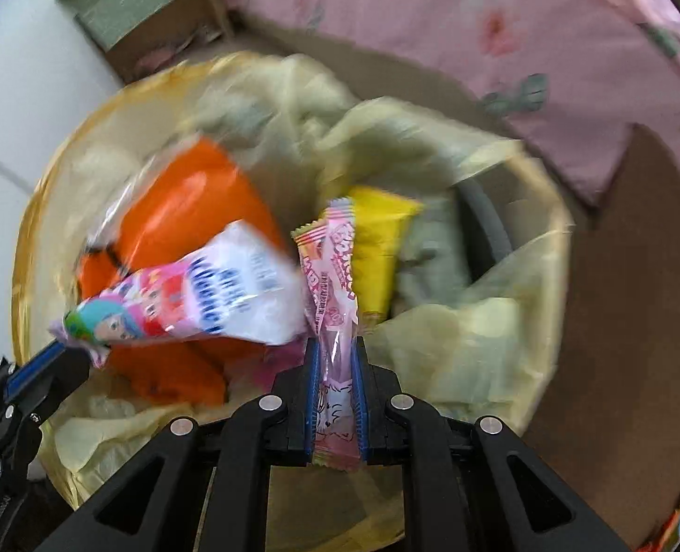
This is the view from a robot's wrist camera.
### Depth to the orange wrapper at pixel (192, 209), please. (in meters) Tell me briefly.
About 0.109 m.

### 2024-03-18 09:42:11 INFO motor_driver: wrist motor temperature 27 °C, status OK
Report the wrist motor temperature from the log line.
27 °C

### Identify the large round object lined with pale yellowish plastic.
It is a trash bin with a plastic liner.

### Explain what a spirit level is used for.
A spirit level is used to check whether a surface is perfectly horizontal or vertical.

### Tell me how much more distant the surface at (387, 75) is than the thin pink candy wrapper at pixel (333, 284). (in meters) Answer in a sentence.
The gap is 0.404 m.

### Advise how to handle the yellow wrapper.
pinch it lightly by an edge

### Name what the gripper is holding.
pink wrappers

